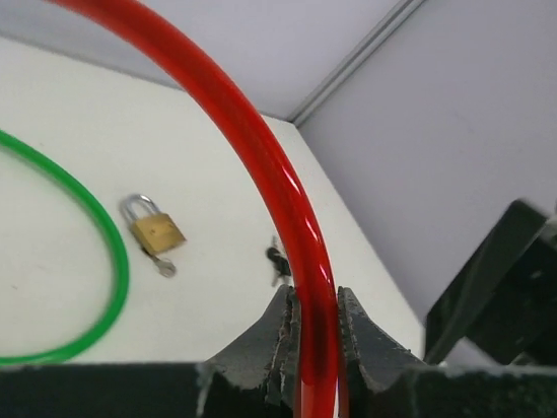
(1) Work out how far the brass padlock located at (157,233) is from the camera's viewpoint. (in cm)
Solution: 41.8cm
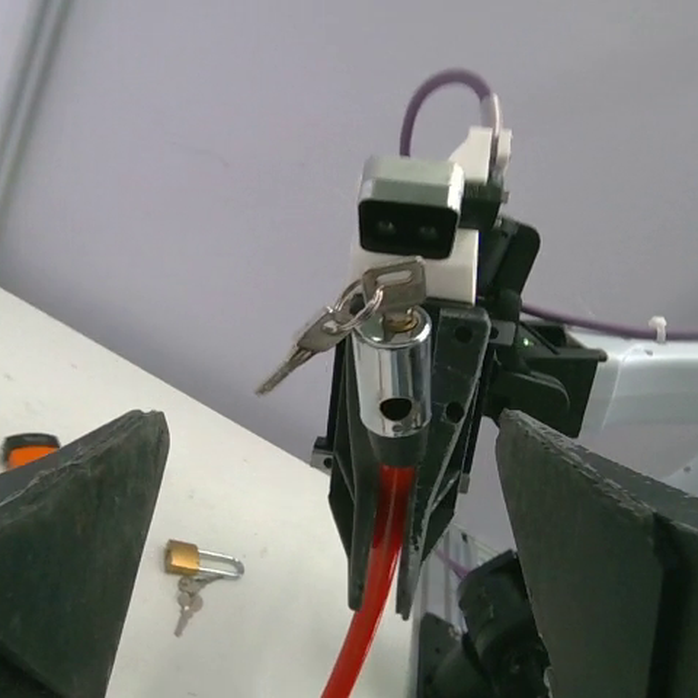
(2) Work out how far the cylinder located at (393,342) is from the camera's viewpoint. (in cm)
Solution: 17.4cm
